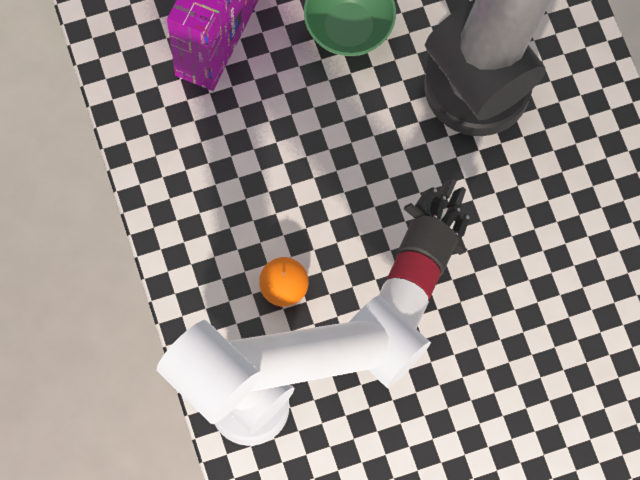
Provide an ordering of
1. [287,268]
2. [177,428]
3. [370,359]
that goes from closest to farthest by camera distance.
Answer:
[370,359] < [287,268] < [177,428]

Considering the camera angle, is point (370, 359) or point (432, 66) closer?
point (370, 359)

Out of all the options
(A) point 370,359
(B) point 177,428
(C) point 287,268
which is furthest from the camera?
(B) point 177,428

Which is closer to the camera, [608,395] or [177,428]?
[608,395]

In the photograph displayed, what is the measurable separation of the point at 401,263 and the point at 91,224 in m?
1.103

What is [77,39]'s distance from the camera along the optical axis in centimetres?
224.4

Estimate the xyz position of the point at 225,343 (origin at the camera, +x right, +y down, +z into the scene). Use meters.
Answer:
(-0.095, 0.104, 1.761)

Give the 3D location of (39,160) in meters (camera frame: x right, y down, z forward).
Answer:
(-0.487, -0.138, 3.029)

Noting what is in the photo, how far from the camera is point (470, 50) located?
2.078 m

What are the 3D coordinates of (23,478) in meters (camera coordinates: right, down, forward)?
(-0.486, 0.391, 2.861)

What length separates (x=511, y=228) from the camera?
217.7 centimetres

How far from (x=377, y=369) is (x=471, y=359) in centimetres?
21.3

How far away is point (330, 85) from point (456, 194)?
249 millimetres

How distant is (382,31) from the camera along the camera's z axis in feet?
7.335

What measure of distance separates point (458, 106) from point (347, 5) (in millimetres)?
207

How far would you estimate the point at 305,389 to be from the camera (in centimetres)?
211.0

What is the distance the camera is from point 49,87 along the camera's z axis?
3071 mm

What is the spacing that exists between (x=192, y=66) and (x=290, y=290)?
31.3 centimetres

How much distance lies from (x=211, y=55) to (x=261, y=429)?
45.8 centimetres

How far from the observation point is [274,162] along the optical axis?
2.198 m

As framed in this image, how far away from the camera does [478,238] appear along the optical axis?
217.2cm

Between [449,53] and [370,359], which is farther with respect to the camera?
[449,53]

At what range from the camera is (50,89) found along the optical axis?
307.0cm
